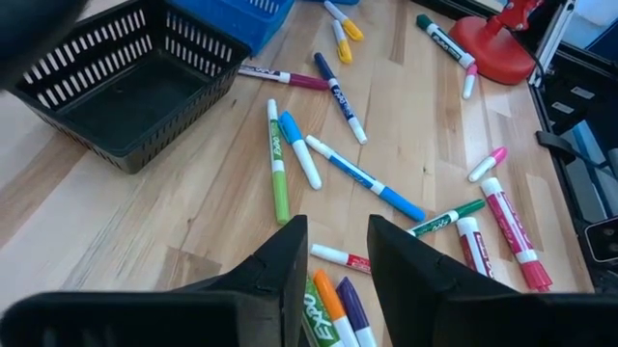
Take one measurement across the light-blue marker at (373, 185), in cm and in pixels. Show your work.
Actual span: about 13.7 cm
Edges: (305, 139), (423, 219)
Apparent span = sqrt((423 - 305)^2 + (219 - 139)^2) = 143 px
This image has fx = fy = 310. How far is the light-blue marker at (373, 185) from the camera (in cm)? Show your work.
Distance = focal length * actual span / apparent span = 310 * 13.7 / 143 = 29.7 cm
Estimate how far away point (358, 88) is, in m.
0.39
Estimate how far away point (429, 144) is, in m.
0.37
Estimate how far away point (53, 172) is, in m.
0.23
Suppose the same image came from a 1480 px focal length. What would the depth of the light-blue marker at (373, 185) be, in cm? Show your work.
Distance = focal length * actual span / apparent span = 1480 * 13.7 / 143 = 141.8 cm
